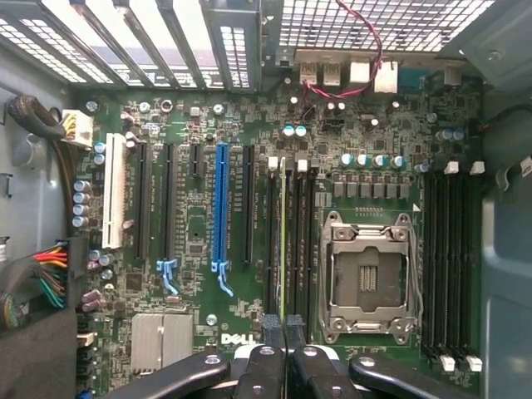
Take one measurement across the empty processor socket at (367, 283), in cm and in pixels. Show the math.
Actual span ≈ 8.5 cm
Edges: (367, 333), (368, 224)
Span in the image = sqrt((368 - 367)^2 + (333 - 224)^2) = 109 px
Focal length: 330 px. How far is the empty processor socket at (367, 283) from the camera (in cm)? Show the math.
Distance from the camera = focal length * actual span / span in the image = 330 * 8.5 / 109 = 25.7 cm
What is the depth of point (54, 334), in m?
0.21
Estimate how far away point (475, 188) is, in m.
0.26
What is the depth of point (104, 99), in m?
0.26
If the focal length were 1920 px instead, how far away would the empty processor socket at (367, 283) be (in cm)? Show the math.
Distance from the camera = focal length * actual span / span in the image = 1920 * 8.5 / 109 = 149.7 cm
